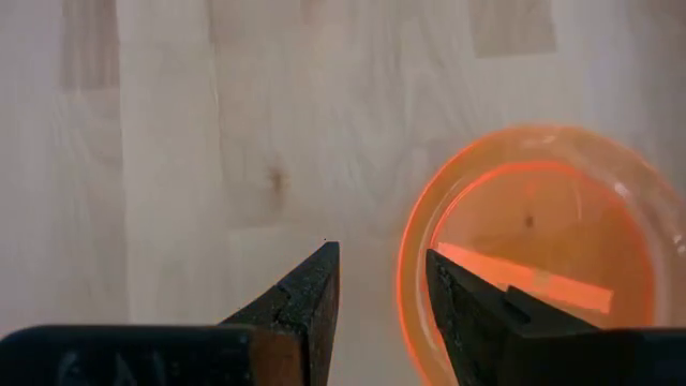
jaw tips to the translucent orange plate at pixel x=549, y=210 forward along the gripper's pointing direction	7.0 centimetres.
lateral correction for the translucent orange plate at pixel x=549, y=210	Right.
